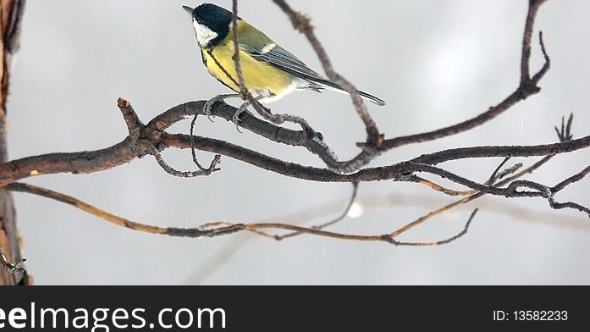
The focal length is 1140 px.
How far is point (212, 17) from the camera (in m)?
0.719
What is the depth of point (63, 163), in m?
0.630
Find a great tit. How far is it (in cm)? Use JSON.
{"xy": [254, 58], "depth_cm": 72.0}
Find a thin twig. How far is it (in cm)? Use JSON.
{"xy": [221, 227], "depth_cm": 64.6}
